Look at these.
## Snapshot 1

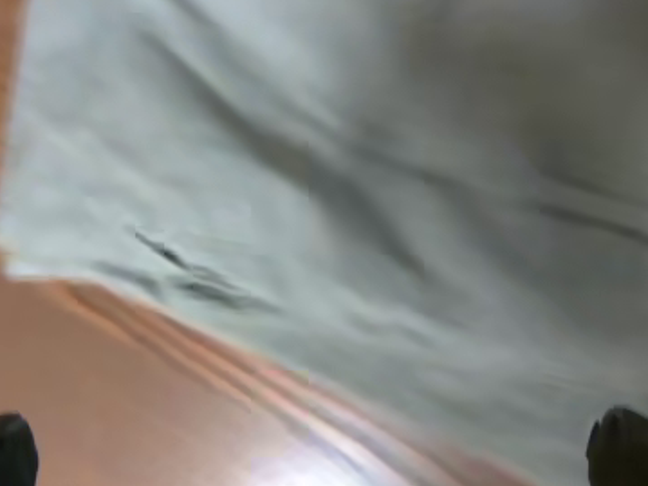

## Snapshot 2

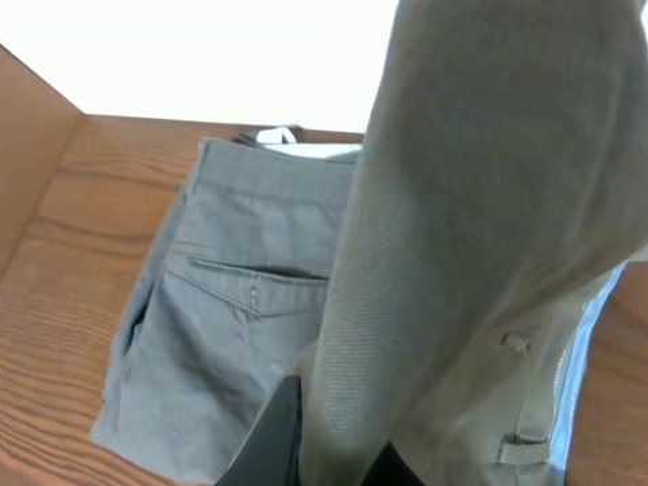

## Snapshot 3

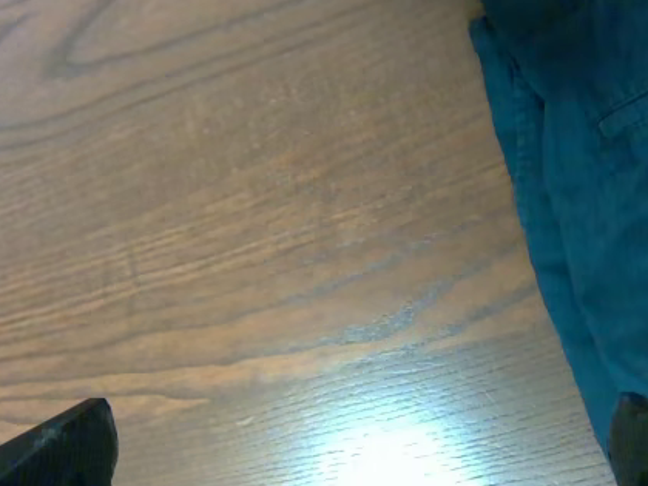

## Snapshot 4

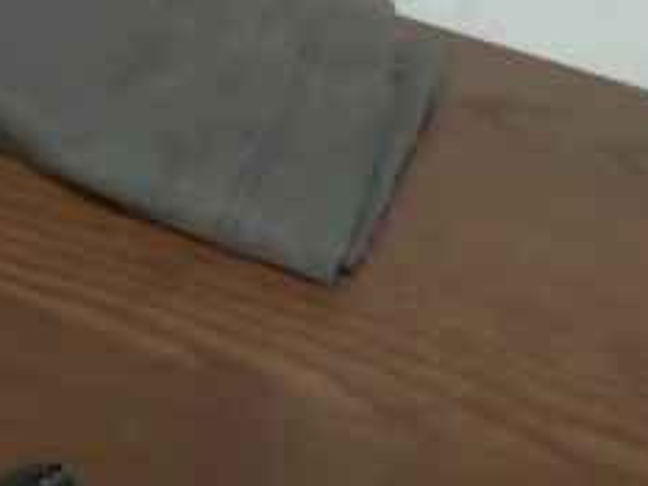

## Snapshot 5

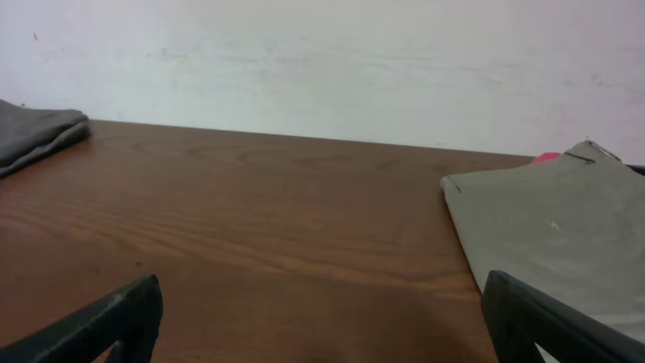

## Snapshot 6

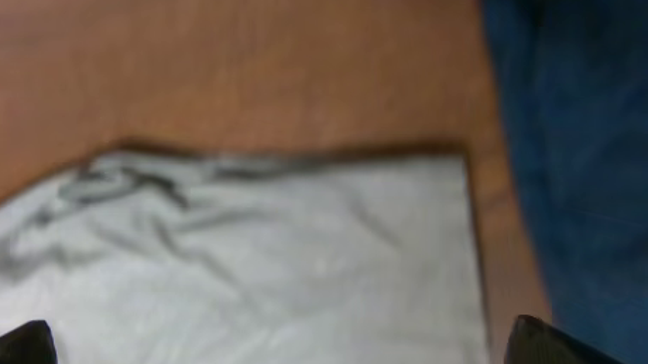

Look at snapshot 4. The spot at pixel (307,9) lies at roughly 51 cm from the camera.
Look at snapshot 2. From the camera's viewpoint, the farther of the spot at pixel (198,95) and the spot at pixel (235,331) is the spot at pixel (198,95).
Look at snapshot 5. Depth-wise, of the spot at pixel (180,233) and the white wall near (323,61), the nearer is the spot at pixel (180,233).
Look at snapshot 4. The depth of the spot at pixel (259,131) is 41 cm.
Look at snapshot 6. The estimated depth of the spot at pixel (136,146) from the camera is 31 cm.
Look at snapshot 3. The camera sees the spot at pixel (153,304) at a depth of 33 cm.
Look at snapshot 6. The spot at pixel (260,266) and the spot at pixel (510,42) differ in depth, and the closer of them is the spot at pixel (510,42).
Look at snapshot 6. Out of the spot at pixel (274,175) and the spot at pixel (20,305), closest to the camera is the spot at pixel (274,175).
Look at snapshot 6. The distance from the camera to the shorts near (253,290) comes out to 30 cm.
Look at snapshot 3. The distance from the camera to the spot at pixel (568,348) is 25 cm.
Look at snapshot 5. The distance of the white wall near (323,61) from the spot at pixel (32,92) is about 64 cm.
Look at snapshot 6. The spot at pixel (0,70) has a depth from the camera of 33 cm.
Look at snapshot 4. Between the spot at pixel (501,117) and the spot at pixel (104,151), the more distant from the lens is the spot at pixel (501,117).
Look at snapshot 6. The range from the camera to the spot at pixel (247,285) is 30 cm.
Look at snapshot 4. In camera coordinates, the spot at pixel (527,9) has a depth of 57 cm.
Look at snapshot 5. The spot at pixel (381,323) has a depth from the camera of 28 cm.
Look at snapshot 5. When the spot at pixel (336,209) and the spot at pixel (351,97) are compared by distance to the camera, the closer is the spot at pixel (336,209).
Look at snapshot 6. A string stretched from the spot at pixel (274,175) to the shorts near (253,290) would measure 8 cm.
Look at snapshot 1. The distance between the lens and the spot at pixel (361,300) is 25 cm.
